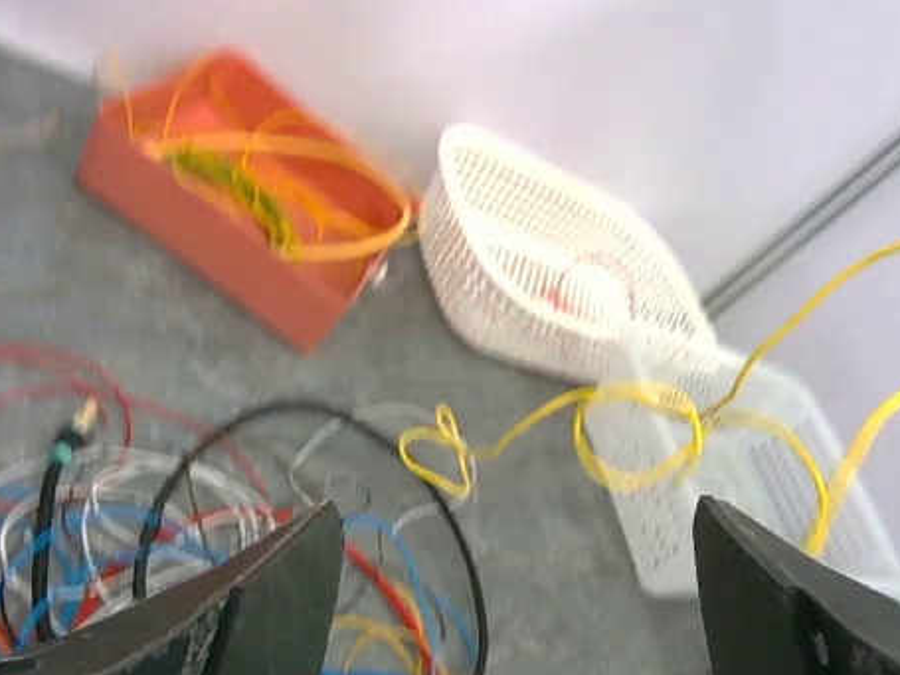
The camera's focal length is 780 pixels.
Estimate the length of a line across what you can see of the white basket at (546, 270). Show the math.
Actual size ~ 26.7 cm
Opposite edges: (424, 212), (681, 340)
Apparent size = sqrt((681 - 424)**2 + (340 - 212)**2) = 287 px
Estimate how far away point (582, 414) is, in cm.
75.9
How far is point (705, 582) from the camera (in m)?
0.141
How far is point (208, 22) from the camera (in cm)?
60.1
